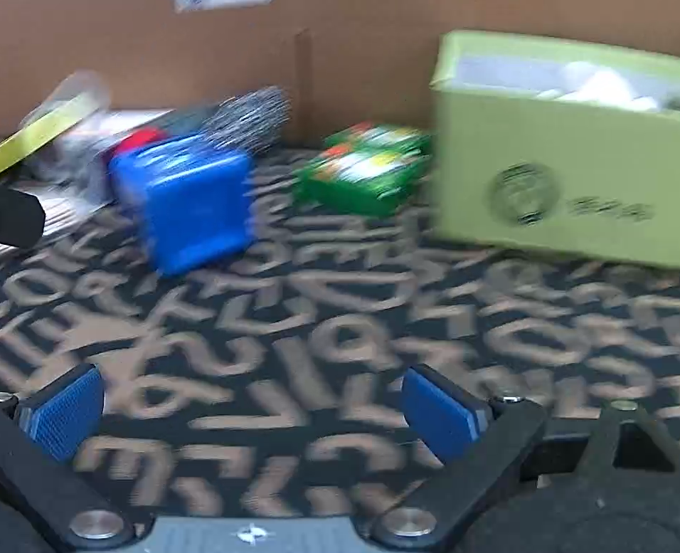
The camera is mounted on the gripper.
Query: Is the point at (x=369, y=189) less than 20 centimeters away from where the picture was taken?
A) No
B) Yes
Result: A
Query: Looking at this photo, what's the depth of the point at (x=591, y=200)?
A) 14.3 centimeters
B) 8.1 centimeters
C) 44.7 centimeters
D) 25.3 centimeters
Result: D
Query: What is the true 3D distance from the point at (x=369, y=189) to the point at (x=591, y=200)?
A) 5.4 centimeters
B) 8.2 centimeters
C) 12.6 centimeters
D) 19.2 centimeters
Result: C
